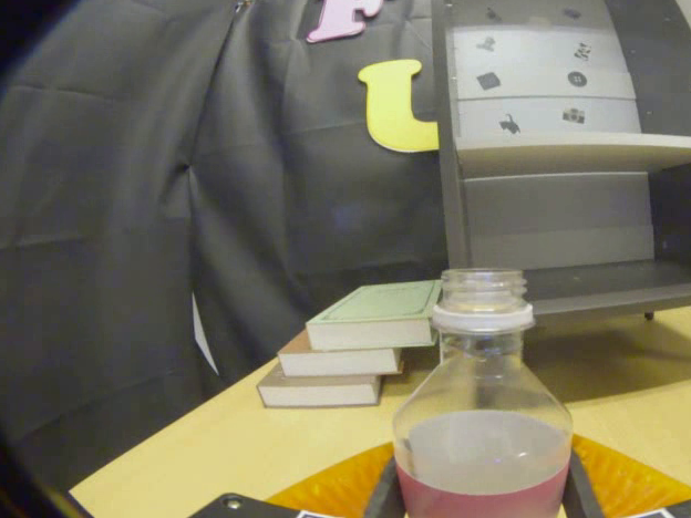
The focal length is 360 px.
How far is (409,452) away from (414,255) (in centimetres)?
73.5

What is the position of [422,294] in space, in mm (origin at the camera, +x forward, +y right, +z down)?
(570, 126, 68)

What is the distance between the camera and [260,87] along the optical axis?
3.102 ft

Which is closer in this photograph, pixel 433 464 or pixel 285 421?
pixel 433 464

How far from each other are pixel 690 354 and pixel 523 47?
73.9cm

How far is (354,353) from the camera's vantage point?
46.7 cm

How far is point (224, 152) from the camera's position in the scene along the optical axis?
3.114 feet

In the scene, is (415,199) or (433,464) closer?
(433,464)

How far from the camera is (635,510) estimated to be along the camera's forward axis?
0.049 m

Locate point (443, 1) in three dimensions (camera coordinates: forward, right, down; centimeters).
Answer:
(31.6, 7.6, -35.9)

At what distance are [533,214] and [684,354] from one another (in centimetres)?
38.0

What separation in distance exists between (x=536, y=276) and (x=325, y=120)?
69.6cm

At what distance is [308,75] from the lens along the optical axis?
908 mm

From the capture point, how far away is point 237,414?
1.523 feet

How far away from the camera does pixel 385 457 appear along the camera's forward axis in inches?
4.88

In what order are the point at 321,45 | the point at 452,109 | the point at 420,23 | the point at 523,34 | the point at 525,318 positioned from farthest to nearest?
the point at 321,45
the point at 420,23
the point at 523,34
the point at 452,109
the point at 525,318

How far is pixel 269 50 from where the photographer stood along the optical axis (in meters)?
0.953

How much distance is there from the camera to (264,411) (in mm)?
470

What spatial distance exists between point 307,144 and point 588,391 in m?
0.868

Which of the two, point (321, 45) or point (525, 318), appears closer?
point (525, 318)

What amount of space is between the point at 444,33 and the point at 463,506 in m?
0.451

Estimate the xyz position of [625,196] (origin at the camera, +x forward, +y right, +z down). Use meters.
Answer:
(0.477, 0.487, -0.138)

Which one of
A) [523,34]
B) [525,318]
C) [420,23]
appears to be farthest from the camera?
[420,23]
